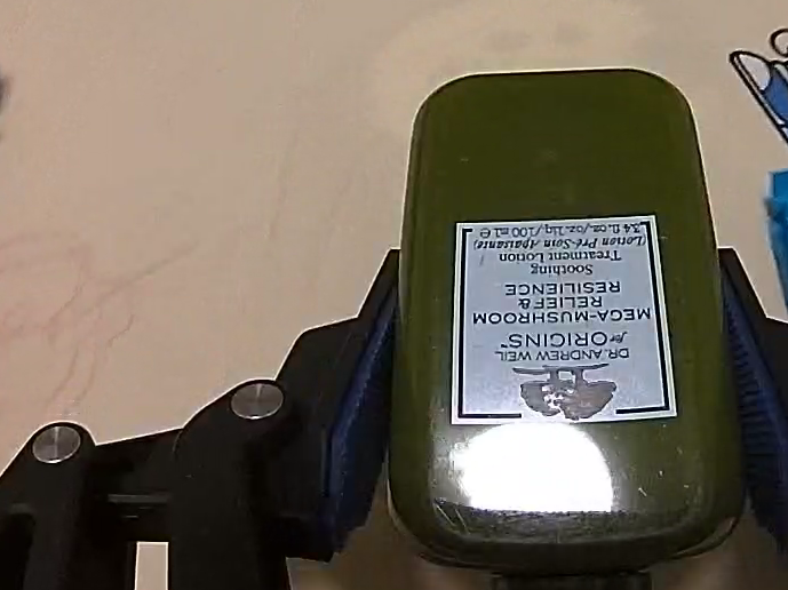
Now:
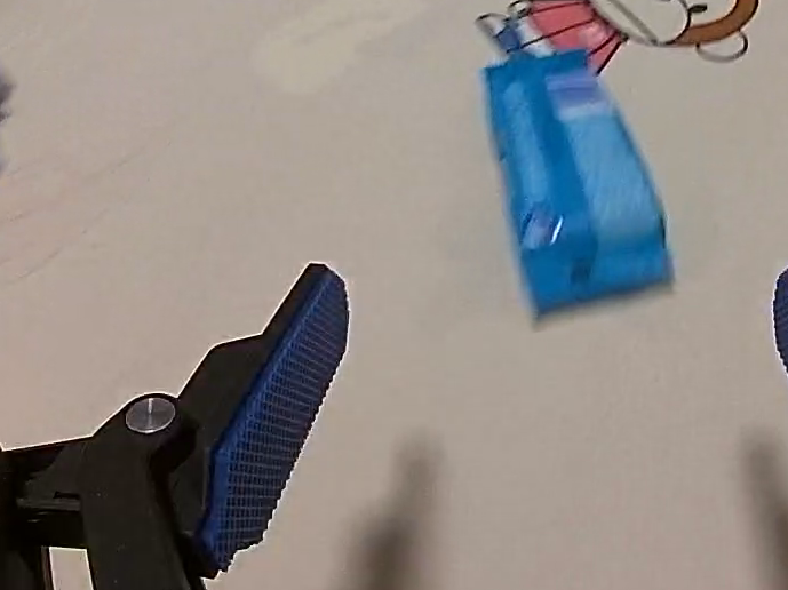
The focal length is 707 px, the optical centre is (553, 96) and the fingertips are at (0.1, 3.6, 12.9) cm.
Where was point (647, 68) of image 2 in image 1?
out of view
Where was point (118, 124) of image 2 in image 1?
[163, 182]
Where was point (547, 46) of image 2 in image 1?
out of view
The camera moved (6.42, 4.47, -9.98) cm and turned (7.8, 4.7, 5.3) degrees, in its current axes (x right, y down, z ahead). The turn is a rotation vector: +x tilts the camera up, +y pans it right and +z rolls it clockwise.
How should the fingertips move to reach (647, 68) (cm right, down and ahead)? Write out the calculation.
Same point in image 1: out of view, so can't triangulate
Depth by eye ~ 26.8 cm
Right of the camera = (x - centre x) * depth / focal length = (647 - 553) * 26.8 / 707 = 3.6 cm
Down from the camera = (y - centre y) * depth / focal length = (68 - 96) * 26.8 / 707 = -1.1 cm
Offset = (right, down, depth) - fingertips = (3.6, -1.1, 26.8) - (0.1, 3.6, 12.9) = (3.5, -4.7, 13.9) cm
Between the fingers? no
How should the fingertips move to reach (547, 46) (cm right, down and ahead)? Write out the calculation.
Same point in image 1: out of view, so can't triangulate
Depth by eye ~ 28.0 cm
Right of the camera = (x - centre x) * depth / focal length = (547 - 553) * 28.0 / 707 = -0.2 cm
Down from the camera = (y - centre y) * depth / focal length = (46 - 96) * 28.0 / 707 = -2.0 cm
Offset = (right, down, depth) - fingertips = (-0.2, -2.0, 28.0) - (0.1, 3.6, 12.9) = (-0.3, -5.6, 15.1) cm
Between the fingers? no
